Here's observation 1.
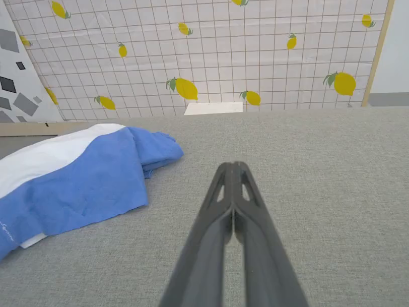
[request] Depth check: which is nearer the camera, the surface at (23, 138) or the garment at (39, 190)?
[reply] the garment at (39, 190)
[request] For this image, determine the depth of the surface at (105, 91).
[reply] 99.6 centimetres
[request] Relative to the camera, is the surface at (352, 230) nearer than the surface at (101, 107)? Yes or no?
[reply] yes
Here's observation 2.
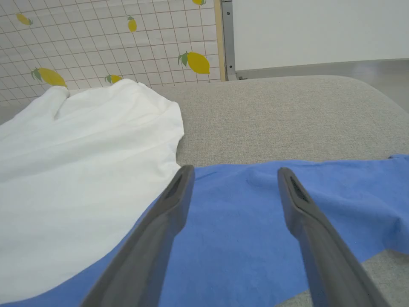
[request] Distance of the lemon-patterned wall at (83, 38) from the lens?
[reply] 76.4 centimetres
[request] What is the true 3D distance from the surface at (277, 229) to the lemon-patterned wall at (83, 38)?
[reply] 89.5 centimetres
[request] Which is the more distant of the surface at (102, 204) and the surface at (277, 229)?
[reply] the surface at (102, 204)
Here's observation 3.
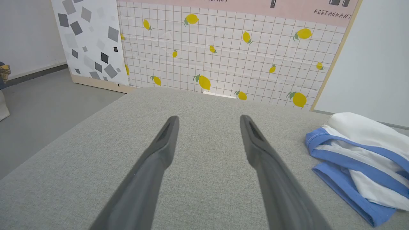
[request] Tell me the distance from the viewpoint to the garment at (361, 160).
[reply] 22.9 centimetres
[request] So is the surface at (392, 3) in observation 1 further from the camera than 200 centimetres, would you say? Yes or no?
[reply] no
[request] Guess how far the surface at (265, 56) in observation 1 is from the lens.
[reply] 82.7 centimetres
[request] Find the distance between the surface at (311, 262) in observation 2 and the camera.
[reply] 6.4 centimetres
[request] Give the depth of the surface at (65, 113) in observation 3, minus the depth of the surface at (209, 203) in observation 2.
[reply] 74.2 centimetres
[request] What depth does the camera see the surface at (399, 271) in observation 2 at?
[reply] 14.5 centimetres
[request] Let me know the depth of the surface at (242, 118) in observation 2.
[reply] 28.4 centimetres
